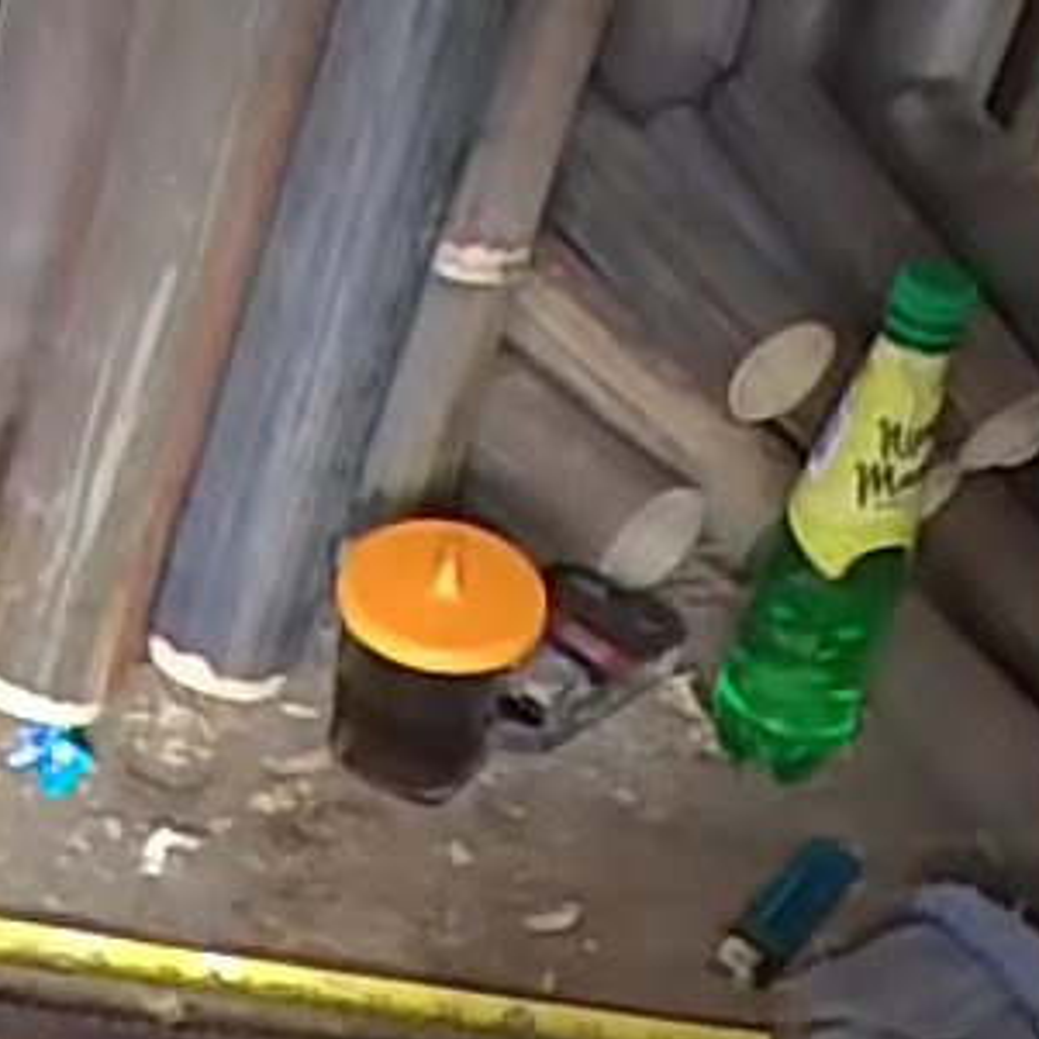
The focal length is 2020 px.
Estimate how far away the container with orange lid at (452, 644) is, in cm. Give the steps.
Endpoints: (434, 517), (434, 803)
Real span ~ 11.2 cm
Span in the image = 803 - 517 = 286 px
Depth = focal length * real span / span in the image = 2020 * 11.2 / 286 = 79.1 cm
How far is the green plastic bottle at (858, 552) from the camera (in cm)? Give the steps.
Endpoints: (950, 261), (763, 769)
Real span ~ 20.9 cm
Span in the image = sqrt((950 - 763)**2 + (769 - 261)**2) = 541 px
Depth = focal length * real span / span in the image = 2020 * 20.9 / 541 = 78.0 cm
